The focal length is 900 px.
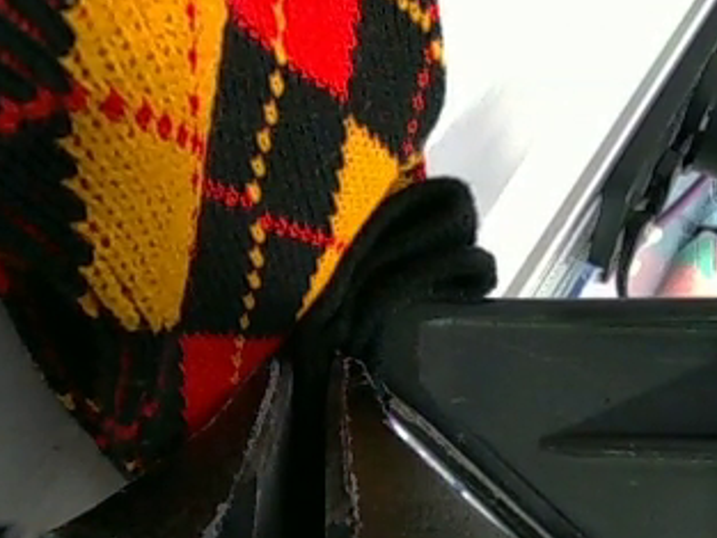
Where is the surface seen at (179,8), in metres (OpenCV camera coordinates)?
(-0.016, -0.023, 0.079)

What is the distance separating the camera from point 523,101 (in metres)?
0.225

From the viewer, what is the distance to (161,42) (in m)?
0.078

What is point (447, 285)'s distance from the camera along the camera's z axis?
0.521 feet

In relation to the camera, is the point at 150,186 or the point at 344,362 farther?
the point at 344,362

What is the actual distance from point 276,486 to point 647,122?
12.68 inches

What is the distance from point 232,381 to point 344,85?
44 mm

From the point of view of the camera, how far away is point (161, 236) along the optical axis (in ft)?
0.296

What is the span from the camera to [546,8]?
0.210 meters

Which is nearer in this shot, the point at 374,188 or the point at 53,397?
the point at 53,397

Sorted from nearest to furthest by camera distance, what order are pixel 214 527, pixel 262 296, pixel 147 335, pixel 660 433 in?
1. pixel 214 527
2. pixel 147 335
3. pixel 262 296
4. pixel 660 433

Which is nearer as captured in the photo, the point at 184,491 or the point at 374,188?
the point at 184,491

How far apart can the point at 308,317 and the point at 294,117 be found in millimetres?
37

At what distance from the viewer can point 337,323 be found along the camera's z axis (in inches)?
5.67

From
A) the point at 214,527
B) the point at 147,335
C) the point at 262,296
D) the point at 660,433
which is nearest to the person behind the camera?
the point at 214,527

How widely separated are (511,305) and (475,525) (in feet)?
0.242

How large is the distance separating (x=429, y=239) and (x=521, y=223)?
0.424 feet

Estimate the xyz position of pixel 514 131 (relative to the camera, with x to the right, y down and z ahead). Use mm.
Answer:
(39, -35, 228)

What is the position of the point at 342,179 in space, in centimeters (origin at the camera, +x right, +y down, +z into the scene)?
(-0.2, -1.3, 12.9)

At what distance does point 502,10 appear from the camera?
185mm

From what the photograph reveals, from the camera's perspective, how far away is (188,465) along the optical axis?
0.095 m

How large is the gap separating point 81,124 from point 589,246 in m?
0.333

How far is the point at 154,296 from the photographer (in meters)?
0.094
